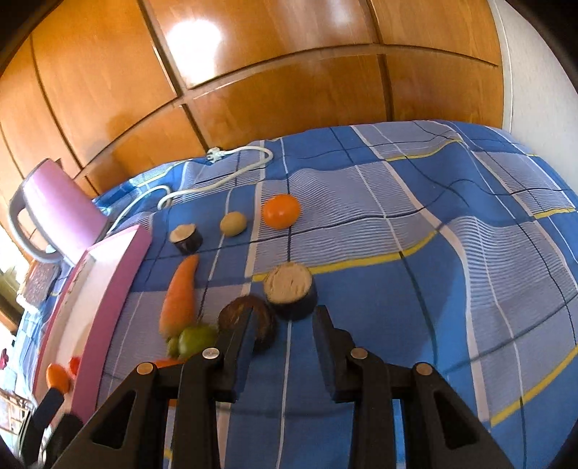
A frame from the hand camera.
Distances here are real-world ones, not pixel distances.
Q: Distance of pixel (162, 273) relative to pixel (387, 258)?
A: 9.1 inches
Q: Depth of pixel (332, 68) from the viewer?
A: 11.6 inches
Q: For pixel (356, 262) and pixel (189, 337), whose distance to the camera is larger?
A: Pixel (356, 262)
Q: Along the camera's viewing axis, how much farther is pixel (234, 68) than pixel (384, 229)?
A: 4.3 inches
